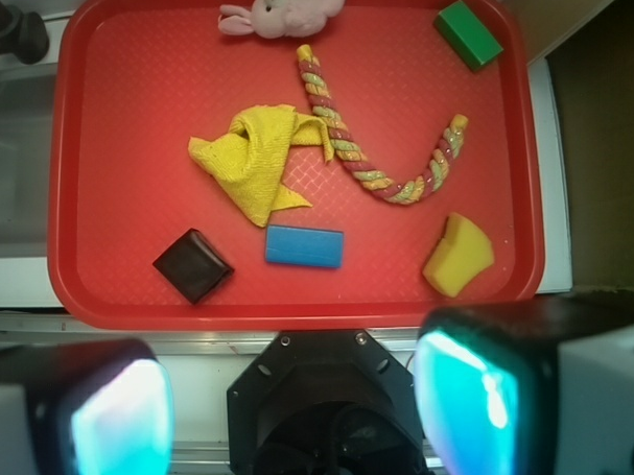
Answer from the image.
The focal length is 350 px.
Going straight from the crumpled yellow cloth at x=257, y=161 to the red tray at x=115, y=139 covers 5.2 inches.
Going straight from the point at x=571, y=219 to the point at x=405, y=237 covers 6.2 inches.
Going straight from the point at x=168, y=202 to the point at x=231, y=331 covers 4.6 inches.
